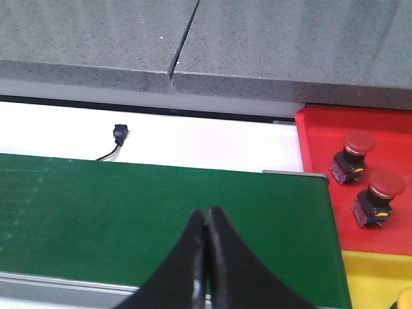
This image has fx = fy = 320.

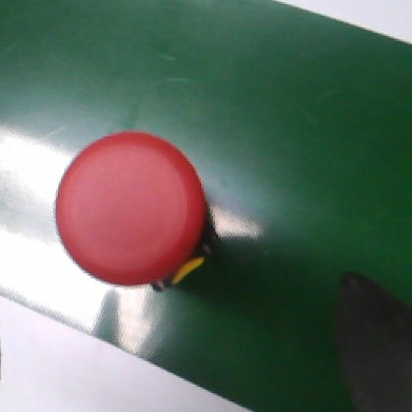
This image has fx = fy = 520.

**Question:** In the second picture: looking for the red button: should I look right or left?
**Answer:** Left.

